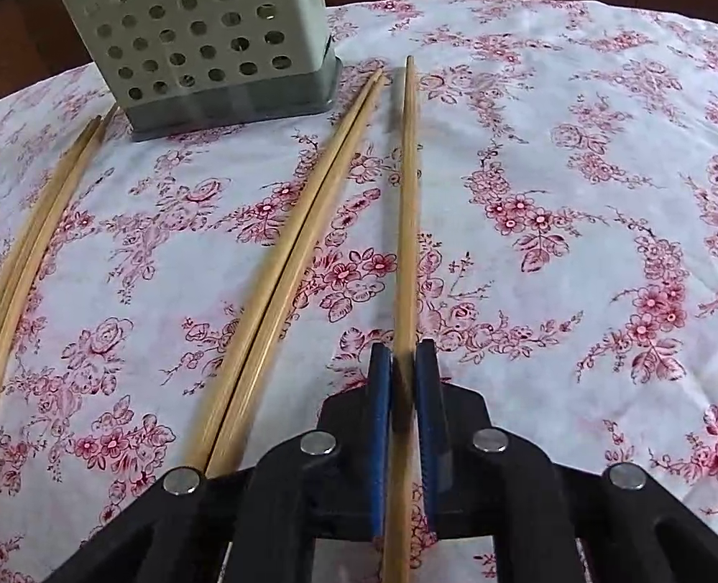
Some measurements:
Taking depth into account, what's the distance between the single chopstick at [408, 202] and the grey-green perforated utensil holder at [196, 8]? Round it. -> 13 centimeters.
Taking depth into account, what's the distance between the spot at pixel [592, 378] and the spot at pixel [400, 152]? Round it. -> 12 centimeters.
Taking depth into account, what's the distance between the spot at pixel [502, 42] and the spot at pixel [207, 362]? Round it. -> 23 centimeters.
Taking depth into account, what's the distance between the spot at pixel [574, 287] and the spot at pixel [673, 32]? Round it. -> 26 centimeters.
How far off is the grey-green perforated utensil holder at [196, 8] from whoever took this picture? Round it. -> 16 centimeters.
Is the spot at pixel [634, 485] less than 3.6 centimeters away from where the picture was taken? (Y/N) -> N.
What's the range from the camera to the spot at pixel [574, 287]? Round it. -> 13 centimeters.
